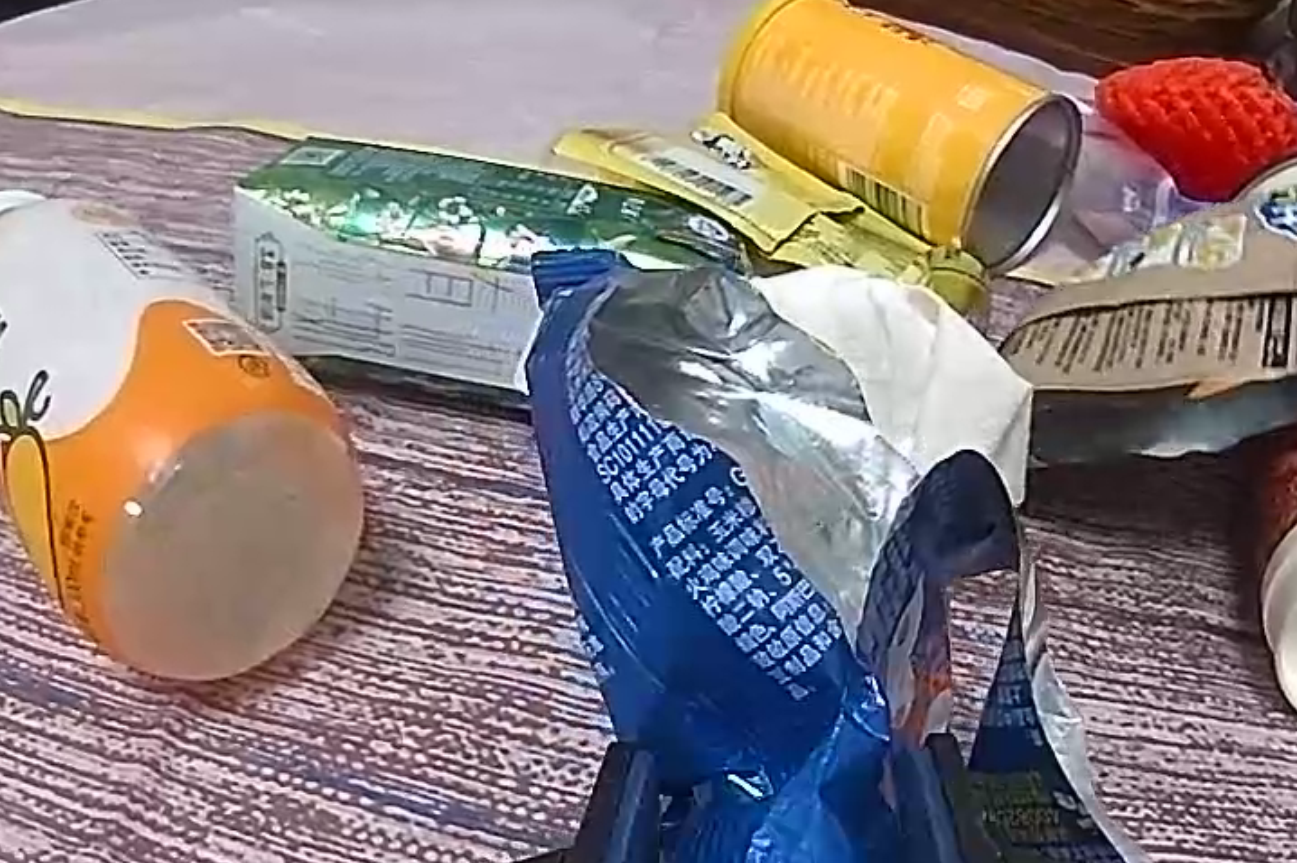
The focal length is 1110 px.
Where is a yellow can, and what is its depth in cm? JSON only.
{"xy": [936, 138], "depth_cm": 33.2}
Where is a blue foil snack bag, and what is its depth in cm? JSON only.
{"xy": [765, 560], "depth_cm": 11.7}
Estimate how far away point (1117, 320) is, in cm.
24.2
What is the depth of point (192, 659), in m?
0.166
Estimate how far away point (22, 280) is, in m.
0.170
